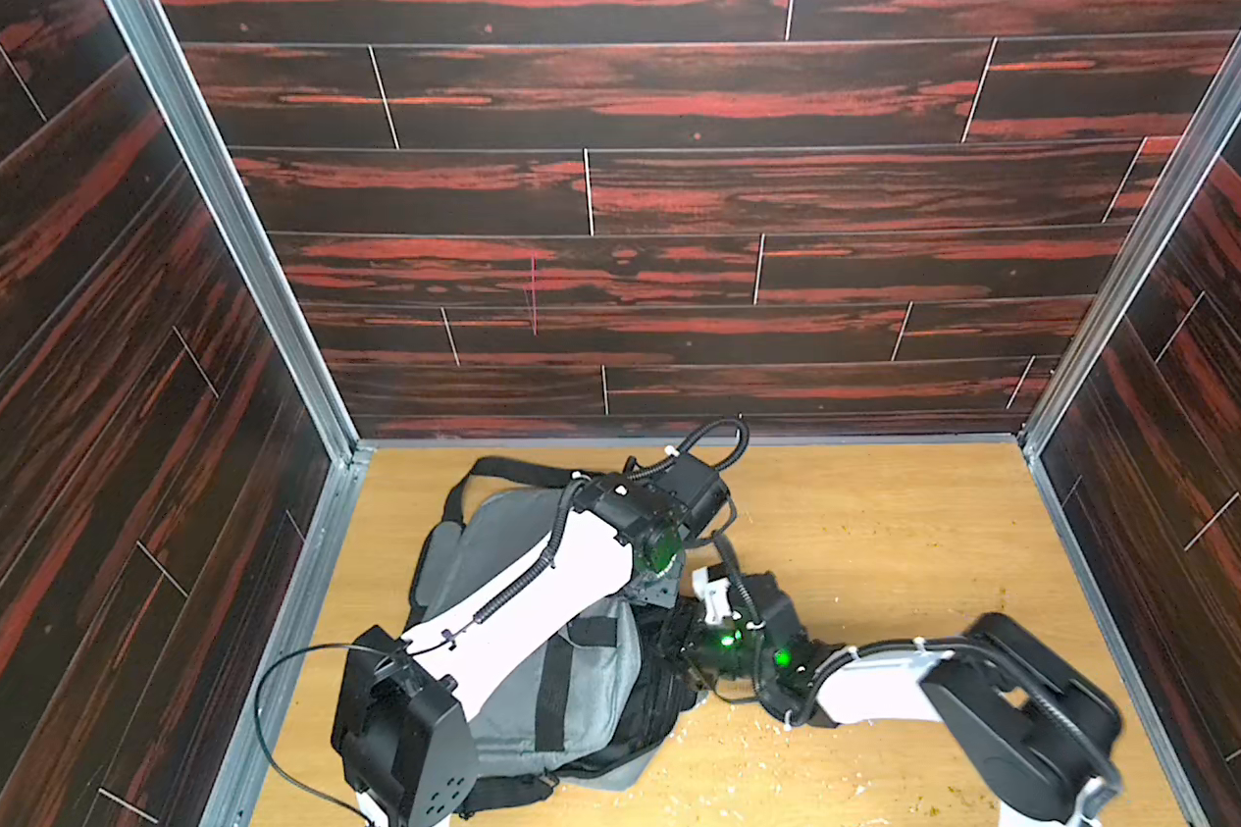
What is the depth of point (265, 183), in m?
0.909
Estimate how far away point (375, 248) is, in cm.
97.5
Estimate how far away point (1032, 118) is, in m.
0.824
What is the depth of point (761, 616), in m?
0.725
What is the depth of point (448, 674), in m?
0.473
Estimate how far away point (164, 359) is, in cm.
81.4
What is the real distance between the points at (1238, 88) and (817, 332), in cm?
53.0
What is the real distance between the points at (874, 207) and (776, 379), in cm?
30.2
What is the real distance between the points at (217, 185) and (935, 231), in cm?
90.9
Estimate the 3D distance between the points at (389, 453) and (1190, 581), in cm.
117.8
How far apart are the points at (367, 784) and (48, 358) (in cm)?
50.9
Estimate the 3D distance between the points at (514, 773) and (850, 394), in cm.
75.3
